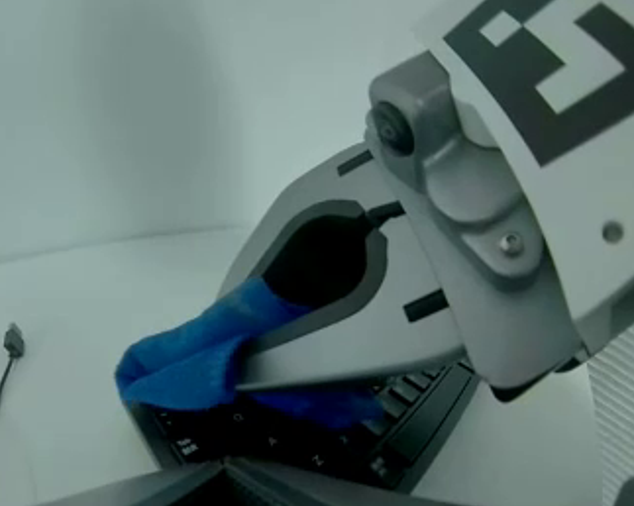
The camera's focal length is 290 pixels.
Of pixel (x=57, y=169) and pixel (x=324, y=185), which is a longer way from the camera?
=> Pixel (x=57, y=169) is further away.
How far is pixel (x=322, y=216) away from pixel (x=440, y=357)? (in centimeters)
=> Around 7.0 centimetres, point to point.
What is the depth value of pixel (x=97, y=424)? (in centimeters)
=> Looks like 10.9 centimetres.
From this vantage point, how far off is pixel (x=322, y=216)? (in centimeters)
=> Estimated at 12.6 centimetres.
camera to pixel (x=440, y=357) distance pls
(in centimeters)
=> Around 8.3 centimetres.
Pixel (x=356, y=75) vs pixel (x=305, y=185), which is nearer the lens?
=> Pixel (x=305, y=185) is in front.
Please compute the straight-line distance between pixel (x=324, y=185) and pixel (x=356, y=75). (in centimeters)
=> I'd say 74.2 centimetres.
